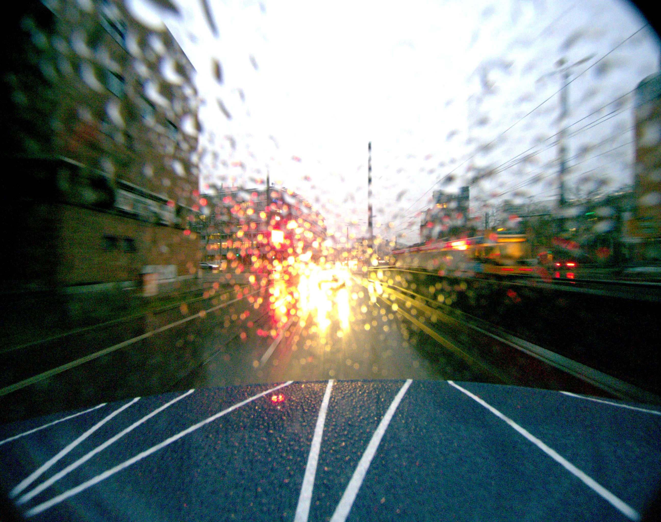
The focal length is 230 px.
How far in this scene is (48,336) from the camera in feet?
18.9

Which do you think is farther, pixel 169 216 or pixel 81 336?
pixel 169 216

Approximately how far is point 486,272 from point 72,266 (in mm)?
22339

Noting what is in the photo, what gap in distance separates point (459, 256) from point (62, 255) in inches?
908

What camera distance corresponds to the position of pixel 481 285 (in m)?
14.4

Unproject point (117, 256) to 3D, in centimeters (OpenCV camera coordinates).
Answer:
(-1270, -41, 1377)

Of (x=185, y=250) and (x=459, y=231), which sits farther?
(x=459, y=231)

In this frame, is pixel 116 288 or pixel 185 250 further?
pixel 185 250

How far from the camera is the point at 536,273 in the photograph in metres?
12.9

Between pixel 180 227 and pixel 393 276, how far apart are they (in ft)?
64.4

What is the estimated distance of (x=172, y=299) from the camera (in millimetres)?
11202

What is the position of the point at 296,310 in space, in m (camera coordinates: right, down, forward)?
(-1.24, 1.64, 8.08)

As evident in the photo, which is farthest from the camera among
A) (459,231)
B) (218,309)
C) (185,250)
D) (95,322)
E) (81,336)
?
(459,231)

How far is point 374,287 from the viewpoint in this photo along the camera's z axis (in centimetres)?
1281

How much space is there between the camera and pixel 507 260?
15042 millimetres

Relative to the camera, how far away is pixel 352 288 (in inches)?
544

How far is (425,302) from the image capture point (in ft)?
21.0

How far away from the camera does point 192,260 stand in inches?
847

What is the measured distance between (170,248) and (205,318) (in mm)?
14541

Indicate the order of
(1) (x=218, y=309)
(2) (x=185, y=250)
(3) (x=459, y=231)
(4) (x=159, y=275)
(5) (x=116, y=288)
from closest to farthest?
(1) (x=218, y=309) < (5) (x=116, y=288) < (4) (x=159, y=275) < (2) (x=185, y=250) < (3) (x=459, y=231)

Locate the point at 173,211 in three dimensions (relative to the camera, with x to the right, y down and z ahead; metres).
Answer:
(-13.06, -4.26, 19.17)

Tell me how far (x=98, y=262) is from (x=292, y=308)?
12080 mm

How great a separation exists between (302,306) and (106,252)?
1260cm
